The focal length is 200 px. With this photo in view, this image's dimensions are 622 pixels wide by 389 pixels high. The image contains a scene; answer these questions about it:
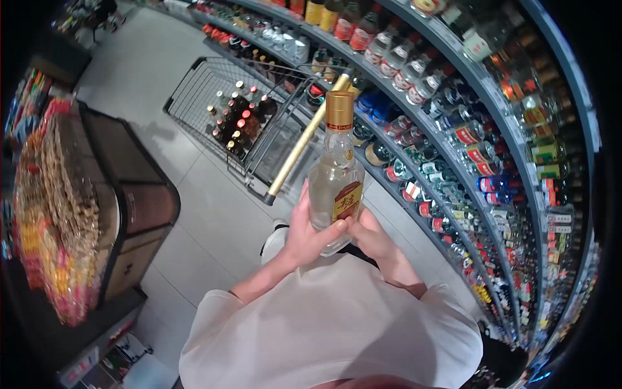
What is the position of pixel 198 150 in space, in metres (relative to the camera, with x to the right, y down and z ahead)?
(-0.806, -0.354, 1.357)

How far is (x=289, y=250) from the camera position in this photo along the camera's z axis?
338mm

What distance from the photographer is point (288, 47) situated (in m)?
0.85

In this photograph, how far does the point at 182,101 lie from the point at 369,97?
98.3 cm

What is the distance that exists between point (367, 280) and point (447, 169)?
31.92 inches

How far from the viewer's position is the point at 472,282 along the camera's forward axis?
123.4 centimetres

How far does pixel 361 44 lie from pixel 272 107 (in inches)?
22.46

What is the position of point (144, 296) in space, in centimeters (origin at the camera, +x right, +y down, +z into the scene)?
(-166.3, 104.1, 138.9)

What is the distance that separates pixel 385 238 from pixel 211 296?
37.3 cm

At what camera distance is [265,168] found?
1.40 metres

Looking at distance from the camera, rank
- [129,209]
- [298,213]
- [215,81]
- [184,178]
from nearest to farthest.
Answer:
[298,213] < [129,209] < [215,81] < [184,178]

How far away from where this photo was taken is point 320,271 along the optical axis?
397mm

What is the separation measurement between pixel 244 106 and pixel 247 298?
85.0cm

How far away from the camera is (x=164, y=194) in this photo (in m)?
1.25

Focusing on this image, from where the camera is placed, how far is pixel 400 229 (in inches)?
57.82

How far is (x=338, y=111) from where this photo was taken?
0.21 meters

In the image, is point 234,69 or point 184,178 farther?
point 184,178

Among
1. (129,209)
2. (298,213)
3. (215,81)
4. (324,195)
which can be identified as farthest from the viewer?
(215,81)

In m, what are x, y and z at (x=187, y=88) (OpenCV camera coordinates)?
(-0.625, -0.587, 0.831)

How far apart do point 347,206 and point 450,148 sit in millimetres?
664

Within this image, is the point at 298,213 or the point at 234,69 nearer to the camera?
the point at 298,213

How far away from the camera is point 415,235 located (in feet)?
4.70

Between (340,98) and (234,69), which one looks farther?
(234,69)
